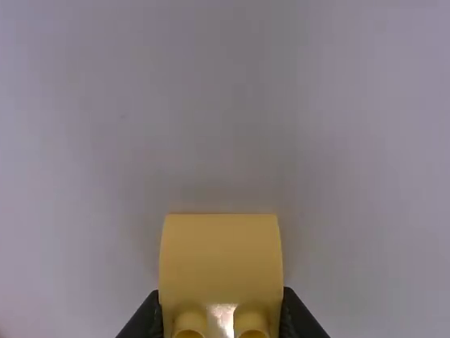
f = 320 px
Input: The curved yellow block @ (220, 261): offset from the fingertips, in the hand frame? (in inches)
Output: left: 0.0, then up: 0.8, then back: 0.2
